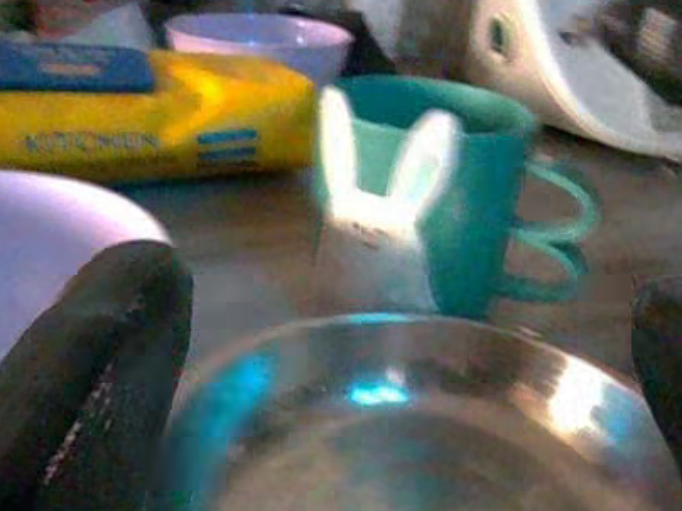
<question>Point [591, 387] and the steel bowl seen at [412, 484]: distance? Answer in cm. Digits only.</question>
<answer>6.5</answer>
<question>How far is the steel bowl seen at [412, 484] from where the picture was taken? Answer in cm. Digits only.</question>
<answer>20.0</answer>
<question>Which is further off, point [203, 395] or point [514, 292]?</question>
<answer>point [514, 292]</answer>
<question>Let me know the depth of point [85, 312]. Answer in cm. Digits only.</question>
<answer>7.5</answer>
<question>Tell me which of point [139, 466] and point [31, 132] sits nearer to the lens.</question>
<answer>point [139, 466]</answer>
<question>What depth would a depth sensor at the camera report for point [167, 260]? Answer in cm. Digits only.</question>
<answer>9.4</answer>
